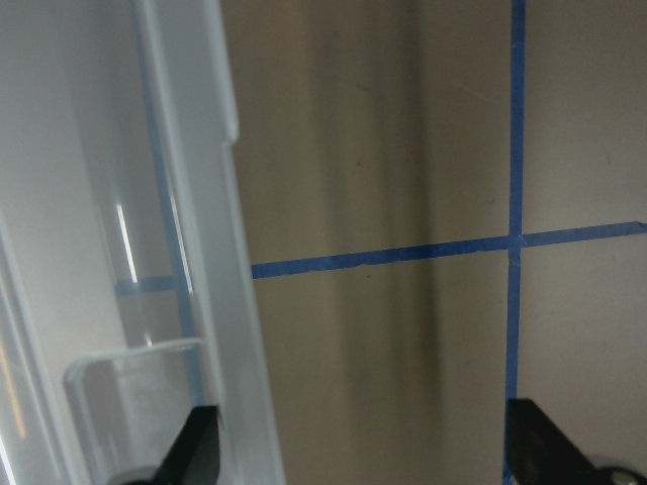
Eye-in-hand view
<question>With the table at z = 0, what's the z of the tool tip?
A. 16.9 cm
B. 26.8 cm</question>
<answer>A. 16.9 cm</answer>
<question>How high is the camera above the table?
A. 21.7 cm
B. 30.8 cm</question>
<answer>B. 30.8 cm</answer>
